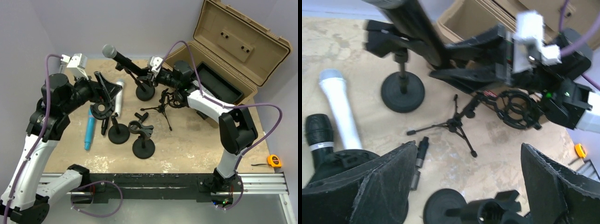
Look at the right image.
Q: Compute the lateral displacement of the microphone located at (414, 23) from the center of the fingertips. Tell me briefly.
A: Looks like 2.2 inches to the left.
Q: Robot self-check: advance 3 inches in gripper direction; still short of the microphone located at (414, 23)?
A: Yep.
